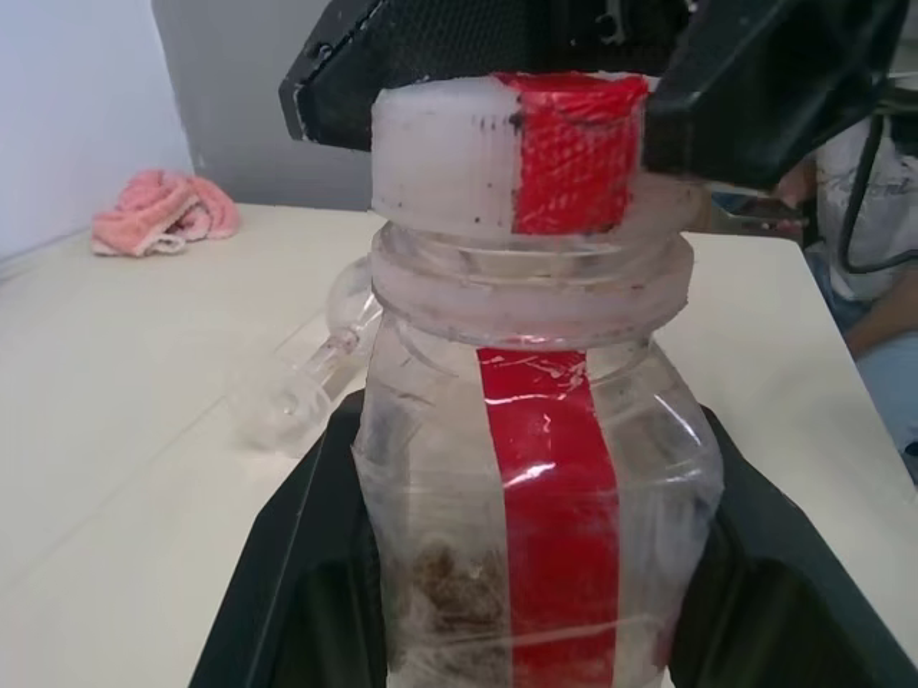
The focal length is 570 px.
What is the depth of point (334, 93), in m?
0.07
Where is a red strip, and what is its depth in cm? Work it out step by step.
Position in the image: (550, 445)
Edge pixels: (507, 522), (617, 510)
Size in pixels = sqrt((617 - 507)**2 + (522 - 510)**2) = 111 px
True size ~ 1.1 cm
Distance from the camera = focal length * true size / size in pixels = 570 * 1.1 / 111 = 5.6 cm
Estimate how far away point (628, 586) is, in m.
0.06
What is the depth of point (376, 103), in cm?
6.0
